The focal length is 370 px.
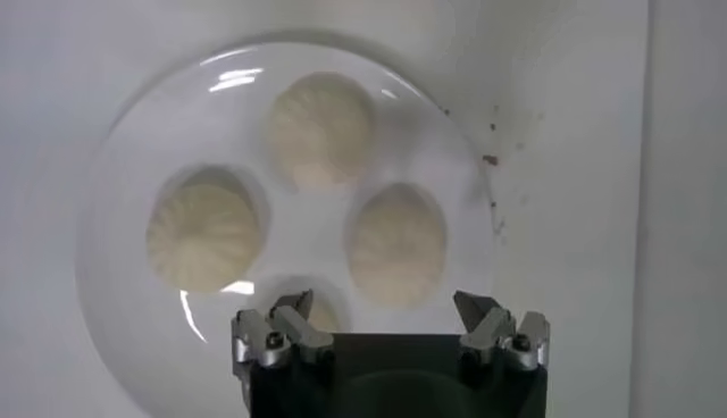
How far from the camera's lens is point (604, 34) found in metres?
0.336

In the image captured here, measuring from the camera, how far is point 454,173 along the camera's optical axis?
1.004 feet

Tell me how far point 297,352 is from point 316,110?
199mm

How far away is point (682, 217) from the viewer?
1.133 feet

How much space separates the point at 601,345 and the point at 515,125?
22.3 cm

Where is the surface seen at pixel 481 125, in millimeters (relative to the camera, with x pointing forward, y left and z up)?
(325, -99, 75)

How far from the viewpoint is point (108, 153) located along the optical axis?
263 mm

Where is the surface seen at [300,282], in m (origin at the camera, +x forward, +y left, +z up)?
(0.306, 0.055, -0.059)

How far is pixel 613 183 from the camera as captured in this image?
1.127ft

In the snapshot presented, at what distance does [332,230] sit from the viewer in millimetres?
308

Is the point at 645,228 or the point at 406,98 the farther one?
the point at 645,228

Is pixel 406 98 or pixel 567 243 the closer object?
pixel 406 98

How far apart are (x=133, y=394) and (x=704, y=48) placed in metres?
0.568

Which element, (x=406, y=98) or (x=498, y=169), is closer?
(x=406, y=98)

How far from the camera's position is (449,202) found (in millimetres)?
312

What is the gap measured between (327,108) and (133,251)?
0.185 m

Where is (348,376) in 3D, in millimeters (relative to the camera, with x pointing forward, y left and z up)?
(139, 7, -62)

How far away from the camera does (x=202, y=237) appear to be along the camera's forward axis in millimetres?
260

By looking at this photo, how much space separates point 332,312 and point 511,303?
16.2 cm

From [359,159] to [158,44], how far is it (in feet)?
0.593

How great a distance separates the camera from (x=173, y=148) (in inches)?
10.98
